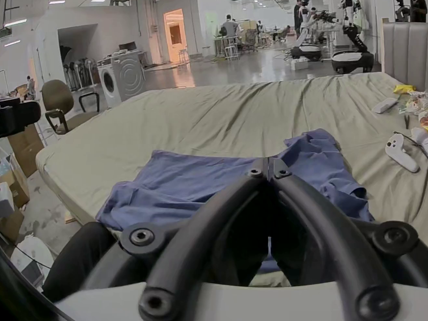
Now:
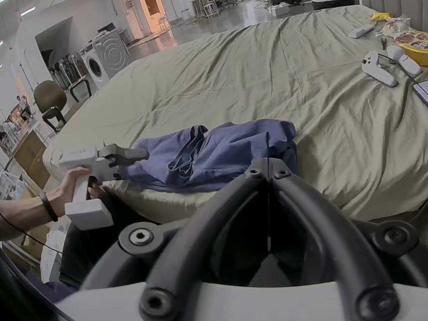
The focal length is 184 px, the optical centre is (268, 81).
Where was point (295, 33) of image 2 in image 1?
[318, 101]
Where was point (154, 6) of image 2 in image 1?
[177, 36]
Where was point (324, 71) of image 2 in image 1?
[348, 150]
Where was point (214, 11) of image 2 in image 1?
[234, 54]
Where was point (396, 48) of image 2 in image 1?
[420, 131]
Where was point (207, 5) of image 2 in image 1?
[229, 47]
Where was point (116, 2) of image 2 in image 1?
[142, 23]
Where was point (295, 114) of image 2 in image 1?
hidden
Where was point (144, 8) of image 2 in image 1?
[167, 36]
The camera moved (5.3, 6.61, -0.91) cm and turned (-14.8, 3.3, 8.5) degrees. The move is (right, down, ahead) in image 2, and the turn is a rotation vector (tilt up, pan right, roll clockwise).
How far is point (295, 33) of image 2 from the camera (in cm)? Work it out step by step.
Same point in image 1: (318, 101)
Lens distortion: small
Without the rotation = (318, 101) rotated by (14.8, -3.3, -8.5) degrees = (306, 47)
Disparity in y = 47 − 33 = 14 px
Pixels from centre = 47 − 81 = -34 px
Depth = (focal length × move down − pixels from centre × move ahead) / disparity = (184 × 6.61 − (-34) × (-0.91)) / 14 = (1216.24 − 30.94) / 14 = 1185.3 / 14 = 84.7 cm
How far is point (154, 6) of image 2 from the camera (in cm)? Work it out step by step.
Same point in image 1: (177, 36)
Lens distortion: too large to triangulate
Estimated depth ≈ 617.6 cm
